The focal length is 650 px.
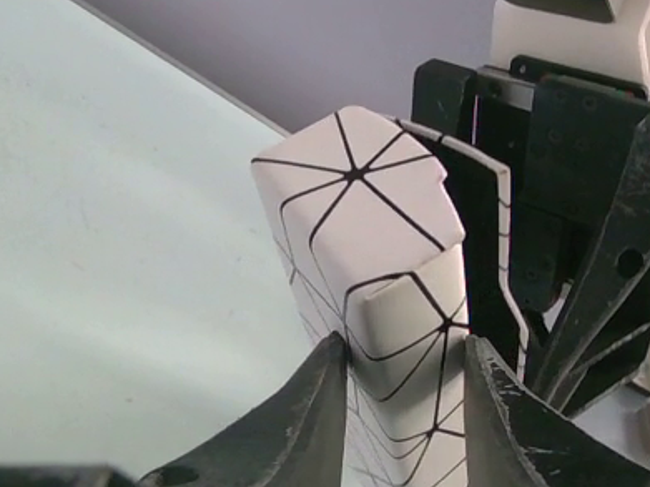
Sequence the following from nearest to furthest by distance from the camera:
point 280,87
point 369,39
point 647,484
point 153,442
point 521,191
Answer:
point 647,484
point 521,191
point 153,442
point 369,39
point 280,87

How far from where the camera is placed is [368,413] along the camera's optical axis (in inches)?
6.12

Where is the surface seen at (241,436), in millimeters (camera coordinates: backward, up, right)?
(-91, -27, -11)

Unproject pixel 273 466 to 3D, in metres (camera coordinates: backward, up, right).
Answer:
(-0.078, -0.027, -0.006)

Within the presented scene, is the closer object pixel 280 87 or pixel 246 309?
pixel 246 309

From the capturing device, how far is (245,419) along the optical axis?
9.7 cm

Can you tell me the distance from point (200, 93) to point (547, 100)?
585 millimetres

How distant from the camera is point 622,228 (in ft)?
0.64

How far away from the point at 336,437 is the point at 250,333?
0.47 metres

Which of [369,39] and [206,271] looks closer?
[206,271]

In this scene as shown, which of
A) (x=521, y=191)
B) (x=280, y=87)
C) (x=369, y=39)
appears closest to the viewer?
(x=521, y=191)

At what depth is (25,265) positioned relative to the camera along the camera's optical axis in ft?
1.69

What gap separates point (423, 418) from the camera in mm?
152

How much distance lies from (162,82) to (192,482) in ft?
2.28

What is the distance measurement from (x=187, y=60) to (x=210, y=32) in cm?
4.9

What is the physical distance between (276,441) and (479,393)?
37mm

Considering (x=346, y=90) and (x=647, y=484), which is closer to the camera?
(x=647, y=484)

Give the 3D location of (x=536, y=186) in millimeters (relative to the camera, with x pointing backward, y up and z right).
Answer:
(-231, 21, 77)

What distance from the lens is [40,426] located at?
0.45 metres

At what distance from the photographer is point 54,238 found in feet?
1.77

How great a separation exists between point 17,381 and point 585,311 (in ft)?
1.29

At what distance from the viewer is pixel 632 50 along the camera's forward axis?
0.20 metres

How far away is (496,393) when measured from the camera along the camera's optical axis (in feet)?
0.34
